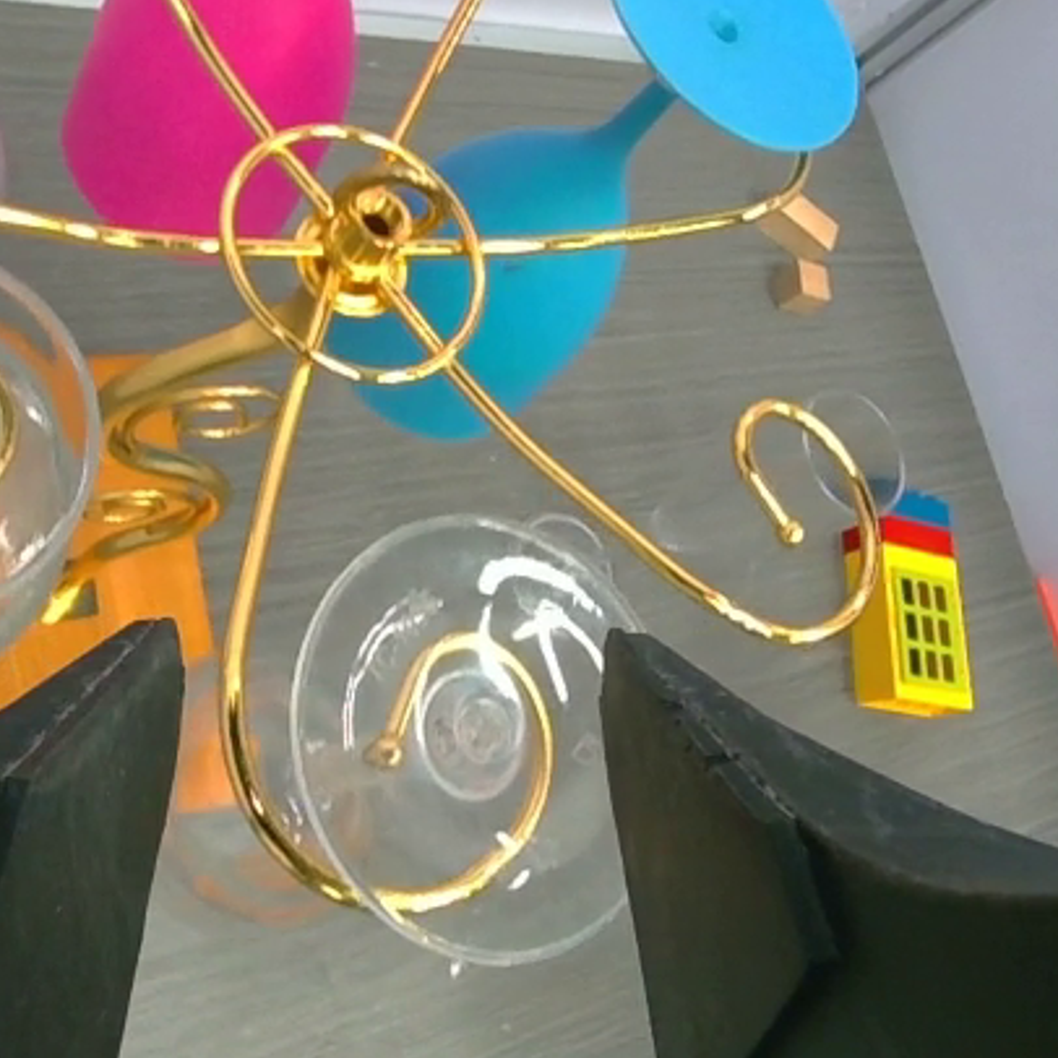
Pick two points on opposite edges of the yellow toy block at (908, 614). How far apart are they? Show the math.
Real span ≈ 10.3 cm
Edge pixels: (903, 547), (916, 716)
Span in the image = √((916 − 903)² + (716 − 547)²) = 169 px
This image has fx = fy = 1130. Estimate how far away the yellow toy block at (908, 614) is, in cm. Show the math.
Distance = focal length × real span / span in the image = 1130 × 10.3 / 169 = 68.9 cm
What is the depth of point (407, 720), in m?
0.18
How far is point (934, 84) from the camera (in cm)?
85.0
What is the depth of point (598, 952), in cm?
56.2
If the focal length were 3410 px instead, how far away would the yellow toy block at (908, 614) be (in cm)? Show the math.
Distance = focal length × real span / span in the image = 3410 × 10.3 / 169 = 207.8 cm
